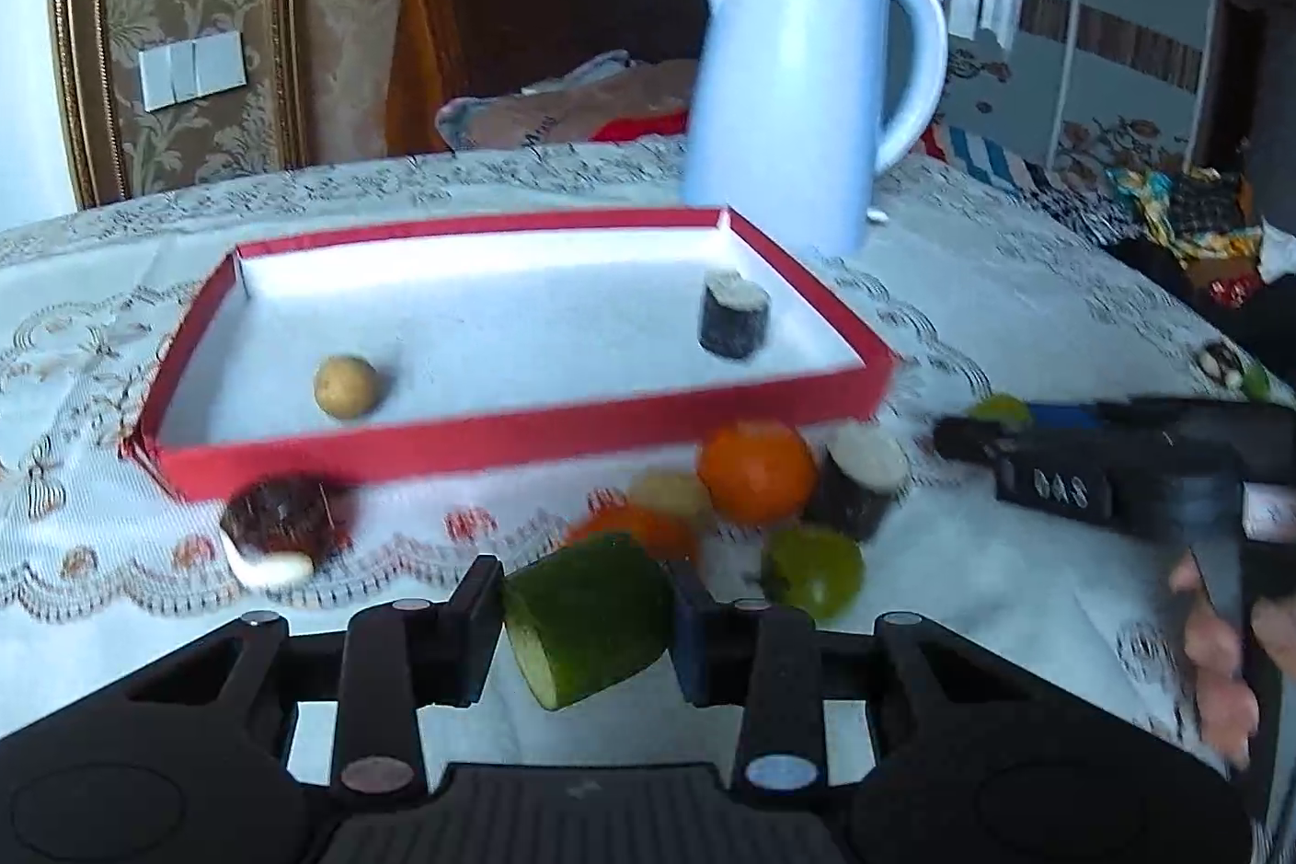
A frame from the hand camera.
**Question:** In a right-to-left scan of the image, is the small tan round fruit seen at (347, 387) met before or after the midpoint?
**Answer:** after

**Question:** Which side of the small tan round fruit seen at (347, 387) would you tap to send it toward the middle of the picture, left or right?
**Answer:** left

